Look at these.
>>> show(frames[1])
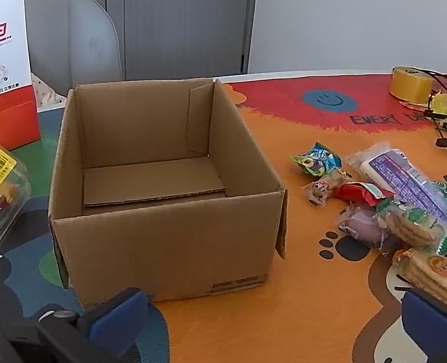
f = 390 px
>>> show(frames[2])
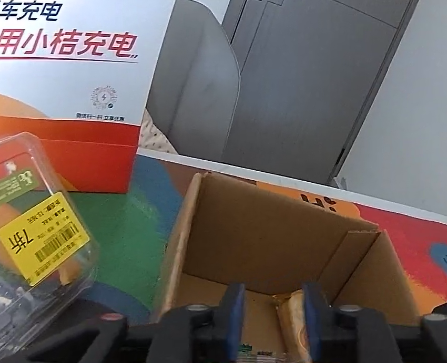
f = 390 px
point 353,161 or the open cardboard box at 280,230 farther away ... Point 353,161
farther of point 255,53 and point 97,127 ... Point 255,53
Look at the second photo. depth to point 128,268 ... 322mm
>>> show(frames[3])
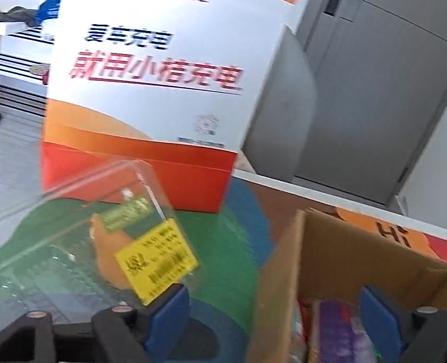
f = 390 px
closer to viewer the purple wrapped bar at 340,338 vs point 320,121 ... The purple wrapped bar at 340,338
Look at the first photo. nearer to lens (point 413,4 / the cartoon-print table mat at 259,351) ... The cartoon-print table mat at 259,351
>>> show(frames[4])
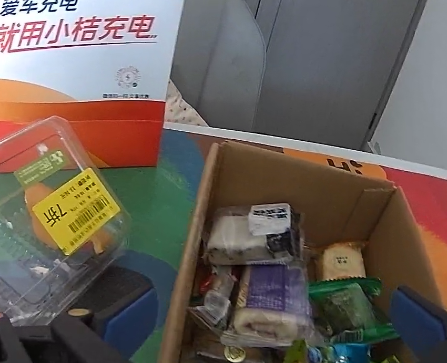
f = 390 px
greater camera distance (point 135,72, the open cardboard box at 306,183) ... Point 135,72
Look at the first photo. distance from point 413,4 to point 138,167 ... 1054mm
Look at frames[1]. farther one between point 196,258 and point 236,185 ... Point 236,185
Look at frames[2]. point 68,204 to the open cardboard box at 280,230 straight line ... 158mm
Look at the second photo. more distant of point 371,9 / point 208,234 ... Point 371,9
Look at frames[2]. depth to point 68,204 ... 255mm
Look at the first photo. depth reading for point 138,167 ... 432mm
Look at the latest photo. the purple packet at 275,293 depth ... 240mm
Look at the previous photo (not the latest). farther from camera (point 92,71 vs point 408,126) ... Point 408,126
